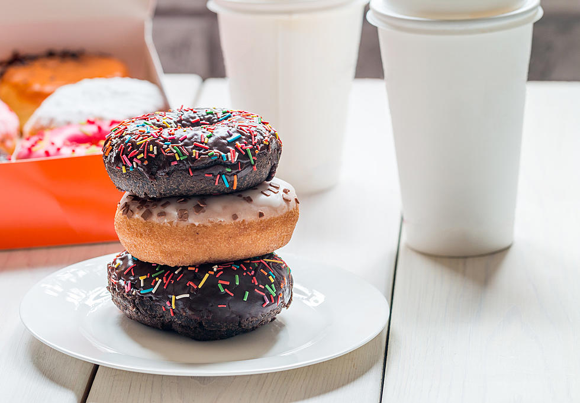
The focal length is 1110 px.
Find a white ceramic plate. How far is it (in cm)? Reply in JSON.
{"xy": [162, 352], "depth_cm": 53.2}
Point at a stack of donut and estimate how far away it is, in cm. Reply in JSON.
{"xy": [200, 221], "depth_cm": 53.3}
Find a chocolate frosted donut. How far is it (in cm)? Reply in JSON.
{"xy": [201, 294], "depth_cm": 53.6}
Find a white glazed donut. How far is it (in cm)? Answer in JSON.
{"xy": [209, 224], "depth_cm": 53.3}
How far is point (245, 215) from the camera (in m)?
0.538
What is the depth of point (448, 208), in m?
0.664
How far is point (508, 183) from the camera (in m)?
0.661
